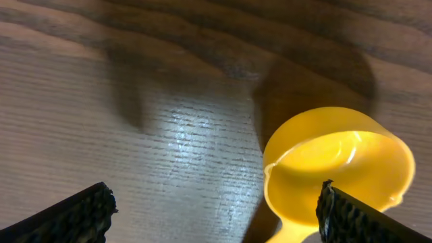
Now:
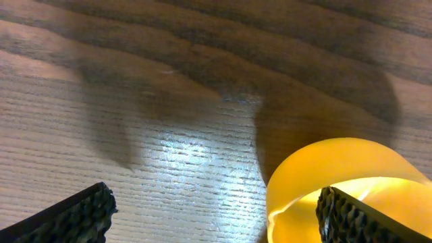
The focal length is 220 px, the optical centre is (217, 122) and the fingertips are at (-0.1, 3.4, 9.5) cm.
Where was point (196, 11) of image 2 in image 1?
[205, 1]
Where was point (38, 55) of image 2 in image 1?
[71, 37]
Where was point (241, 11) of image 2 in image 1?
[241, 1]
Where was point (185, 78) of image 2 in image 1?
[194, 57]
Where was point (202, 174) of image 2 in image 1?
[207, 144]
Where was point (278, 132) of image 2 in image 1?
[273, 106]
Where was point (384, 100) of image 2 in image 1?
[363, 77]
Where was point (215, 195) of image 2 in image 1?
[218, 164]
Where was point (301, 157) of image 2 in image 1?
[293, 123]
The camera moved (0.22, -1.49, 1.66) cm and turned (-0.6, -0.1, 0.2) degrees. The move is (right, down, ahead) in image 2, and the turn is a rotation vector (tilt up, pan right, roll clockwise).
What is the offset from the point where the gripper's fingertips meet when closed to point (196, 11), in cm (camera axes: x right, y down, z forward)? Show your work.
Same point in image 1: (205, 1)
Lens distortion: small
With the camera's turn undone = (205, 1) rotated by (0.6, 0.1, -0.2) degrees = (205, -2)
Disparity in y = -2 - 11 = -13 px
Pixels from centre = -2 - 122 = -124 px
Depth = (focal length * move down - pixels from centre * move ahead) / disparity = (220 * (-1.49) - (-124) * 1.66) / (-13) = (-327.8 - (-205.84)) / (-13) = -121.96 / (-13) = 9.4 cm
Right of the camera = (x - centre x) * depth / focal length = (196 - 217) * 9.4 / 220 = -0.9 cm
Down from the camera = (y - centre y) * depth / focal length = (11 - 122) * 9.4 / 220 = -4.7 cm
Offset = (right, down, depth) - fingertips = (-0.9, -4.7, 9.4) - (-0.1, 3.4, 9.5) = (-0.8, -8.1, -0.1) cm
If I closed now, would that point be between the fingertips? no
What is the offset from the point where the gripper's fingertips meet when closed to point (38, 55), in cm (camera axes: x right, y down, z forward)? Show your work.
Same point in image 1: (71, 37)
Lens distortion: small
With the camera's turn undone = (71, 37) rotated by (0.6, 0.1, -0.2) degrees = (71, 35)
Disparity in x = 71 - 38 = 33 px
Pixels from centre = 71 - 217 = -146 px
Depth = (focal length * move right - pixels from centre * move ahead) / disparity = (220 * 0.22 - (-146) * 1.66) / 33 = (48.4 - (-242.36)) / 33 = 290.76 / 33 = 8.8 cm
Right of the camera: about -7.3 cm
Down from the camera: about -2.7 cm
Offset = (right, down, depth) - fingertips = (-7.3, -2.7, 8.8) - (-0.1, 3.4, 9.5) = (-7.2, -6.1, -0.7) cm
If I closed now, would that point be between the fingertips? no
